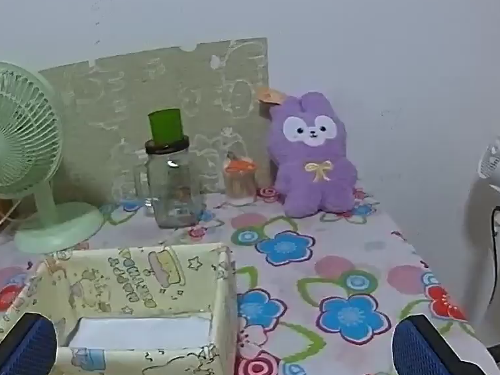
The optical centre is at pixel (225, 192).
In mm, what is the displacement from the camera's optical center to the purple plush bunny? Use the axes x right, y down, z forward.
(147, -40, 632)
